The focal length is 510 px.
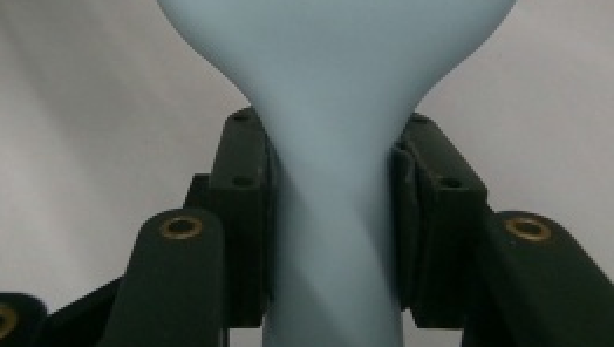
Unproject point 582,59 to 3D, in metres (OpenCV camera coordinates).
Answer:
(0.112, -0.046, 0.208)

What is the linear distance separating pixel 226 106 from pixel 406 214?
13.3 cm

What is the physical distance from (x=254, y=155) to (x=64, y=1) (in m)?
0.195

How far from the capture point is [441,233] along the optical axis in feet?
0.249

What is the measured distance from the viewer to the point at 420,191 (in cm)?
8.1

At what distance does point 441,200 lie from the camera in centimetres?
7.4

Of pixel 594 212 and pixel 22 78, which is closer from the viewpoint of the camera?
pixel 594 212

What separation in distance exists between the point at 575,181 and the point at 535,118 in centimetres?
2.8

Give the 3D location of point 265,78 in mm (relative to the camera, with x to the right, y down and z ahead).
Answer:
(-6, -15, 79)

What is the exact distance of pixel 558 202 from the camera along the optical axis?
0.601 feet

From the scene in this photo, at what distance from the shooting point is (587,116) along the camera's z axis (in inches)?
7.77

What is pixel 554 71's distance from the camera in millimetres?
206

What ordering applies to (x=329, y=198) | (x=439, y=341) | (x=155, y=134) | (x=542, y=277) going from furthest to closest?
(x=155, y=134), (x=439, y=341), (x=329, y=198), (x=542, y=277)

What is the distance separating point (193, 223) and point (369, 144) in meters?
0.031

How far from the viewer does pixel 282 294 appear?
8.8 cm

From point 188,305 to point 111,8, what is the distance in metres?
0.205

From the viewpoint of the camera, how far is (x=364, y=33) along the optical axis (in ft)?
0.245

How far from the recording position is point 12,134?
0.653 feet

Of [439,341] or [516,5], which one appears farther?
[516,5]

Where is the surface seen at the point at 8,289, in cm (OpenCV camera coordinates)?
(-10.3, 4.0, 17.4)

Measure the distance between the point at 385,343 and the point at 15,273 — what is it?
145 mm

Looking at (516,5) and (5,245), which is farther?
(516,5)

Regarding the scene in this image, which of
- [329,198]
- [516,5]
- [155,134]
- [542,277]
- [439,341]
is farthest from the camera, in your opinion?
[516,5]
